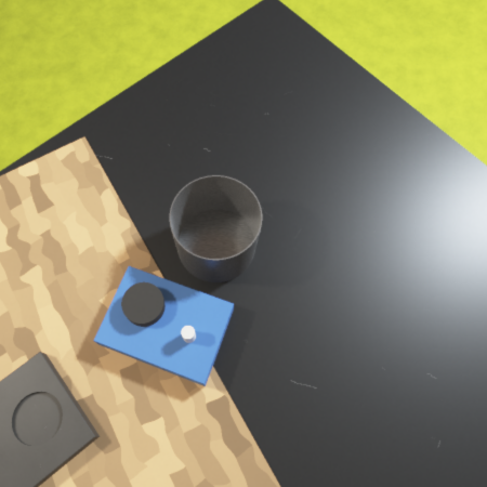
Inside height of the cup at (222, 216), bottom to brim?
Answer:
Roughly 0.06 meters
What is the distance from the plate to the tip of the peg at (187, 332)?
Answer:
Roughly 0.02 meters
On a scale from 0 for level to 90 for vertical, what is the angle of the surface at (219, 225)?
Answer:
Roughly 0°
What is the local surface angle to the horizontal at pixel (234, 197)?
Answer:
Roughly 89°
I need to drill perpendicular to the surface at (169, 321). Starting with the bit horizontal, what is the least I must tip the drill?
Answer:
Roughly 90°
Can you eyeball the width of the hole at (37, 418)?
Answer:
Roughly 0.04 meters
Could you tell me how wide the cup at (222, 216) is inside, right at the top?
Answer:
Roughly 0.08 meters
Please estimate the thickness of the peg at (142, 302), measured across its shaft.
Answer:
Roughly 0.04 meters
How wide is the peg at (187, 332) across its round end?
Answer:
Roughly 0.01 meters
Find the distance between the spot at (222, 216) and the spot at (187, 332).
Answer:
Roughly 0.13 meters
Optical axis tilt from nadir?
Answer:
Roughly 21°
